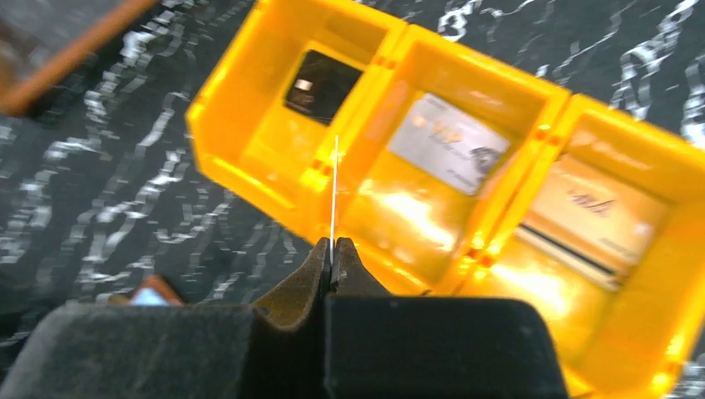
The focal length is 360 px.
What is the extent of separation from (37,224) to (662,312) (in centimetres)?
57.3

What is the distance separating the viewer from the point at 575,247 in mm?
276

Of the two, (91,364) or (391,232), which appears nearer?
(91,364)

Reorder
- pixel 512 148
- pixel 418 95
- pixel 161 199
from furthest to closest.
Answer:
1. pixel 161 199
2. pixel 418 95
3. pixel 512 148

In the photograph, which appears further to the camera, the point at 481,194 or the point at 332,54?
the point at 332,54

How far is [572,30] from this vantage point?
310 millimetres

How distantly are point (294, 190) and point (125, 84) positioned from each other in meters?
0.242

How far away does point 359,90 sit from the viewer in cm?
25.8

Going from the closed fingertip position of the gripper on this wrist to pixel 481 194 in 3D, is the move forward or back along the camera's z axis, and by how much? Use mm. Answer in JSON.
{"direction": "forward", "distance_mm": 124}

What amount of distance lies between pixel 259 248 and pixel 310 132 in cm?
12.0

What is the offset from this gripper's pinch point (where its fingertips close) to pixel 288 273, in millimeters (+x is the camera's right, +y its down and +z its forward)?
(-51, 47, 182)

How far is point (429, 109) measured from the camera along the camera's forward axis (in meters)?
0.316

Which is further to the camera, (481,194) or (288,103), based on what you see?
(288,103)

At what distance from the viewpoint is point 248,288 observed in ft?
1.106

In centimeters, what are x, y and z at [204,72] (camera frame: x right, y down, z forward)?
(-15.8, -13.9, 38.1)

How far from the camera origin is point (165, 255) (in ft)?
1.180

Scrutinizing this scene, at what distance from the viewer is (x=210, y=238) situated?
0.352 m

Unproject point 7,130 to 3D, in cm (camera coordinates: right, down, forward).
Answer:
(-41.3, -8.6, 42.6)

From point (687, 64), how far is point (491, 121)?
0.523 feet

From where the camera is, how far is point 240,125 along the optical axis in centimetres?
33.2

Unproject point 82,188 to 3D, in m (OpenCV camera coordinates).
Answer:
(-0.297, -0.016, 0.392)

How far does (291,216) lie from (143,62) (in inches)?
10.64

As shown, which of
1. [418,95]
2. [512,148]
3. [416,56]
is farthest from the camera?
[418,95]

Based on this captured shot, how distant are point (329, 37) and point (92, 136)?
0.288 meters

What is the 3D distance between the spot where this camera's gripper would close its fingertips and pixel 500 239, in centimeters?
12.0

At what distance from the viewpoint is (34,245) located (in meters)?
0.394

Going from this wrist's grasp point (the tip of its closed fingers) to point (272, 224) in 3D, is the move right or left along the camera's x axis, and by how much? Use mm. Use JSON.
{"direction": "left", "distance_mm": 69}
